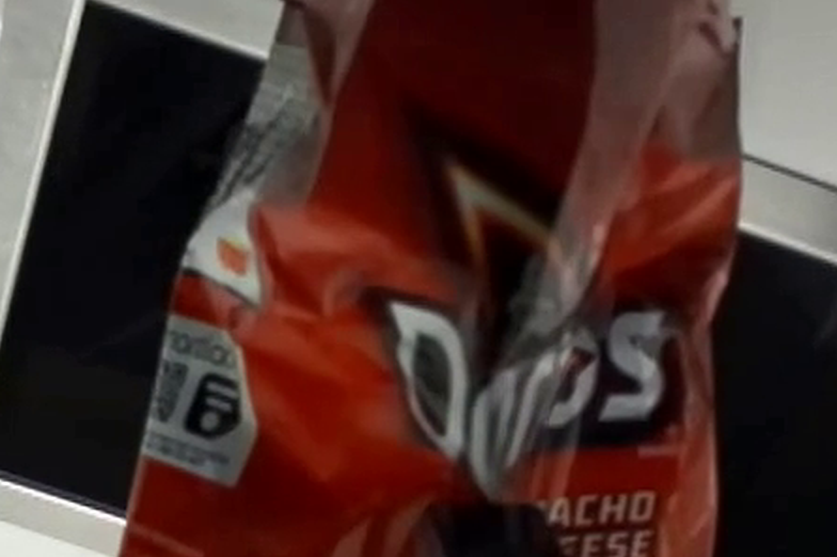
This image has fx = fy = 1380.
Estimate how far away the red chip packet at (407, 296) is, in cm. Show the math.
Physical size ≈ 6.6 cm
Edges: (177, 279), (710, 320)
Size in the image = √((710 - 177)² + (320 - 279)²) = 535 px
Distance = focal length × physical size / size in the image = 1380 × 6.6 / 535 = 17.0 cm
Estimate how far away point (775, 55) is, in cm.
31.5
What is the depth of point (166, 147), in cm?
35.0
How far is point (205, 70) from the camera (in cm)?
33.6
